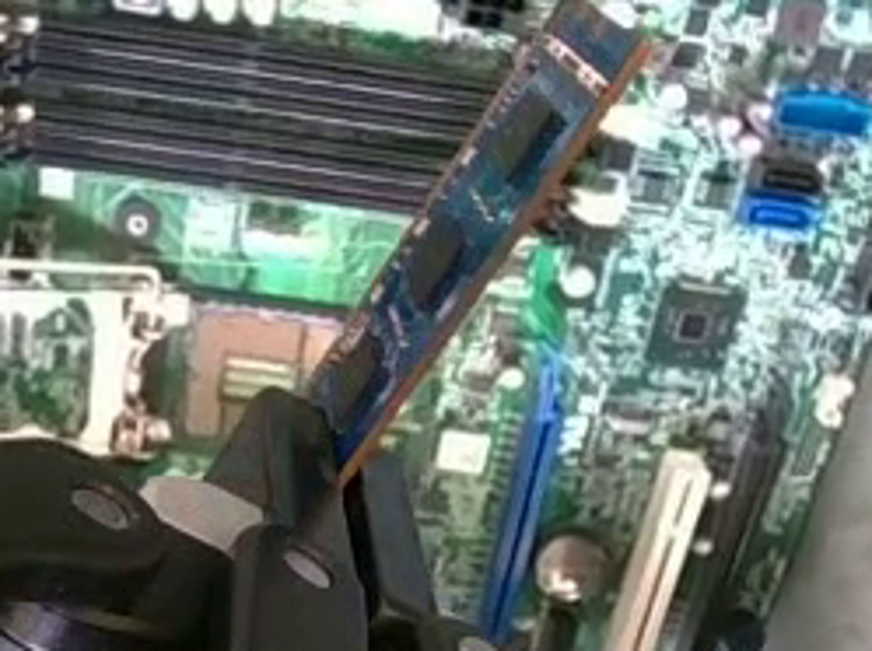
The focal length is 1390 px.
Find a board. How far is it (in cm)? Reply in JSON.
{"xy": [488, 222], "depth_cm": 14.1}
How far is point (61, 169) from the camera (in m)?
0.344
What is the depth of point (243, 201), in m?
0.348
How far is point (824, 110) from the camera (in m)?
0.330
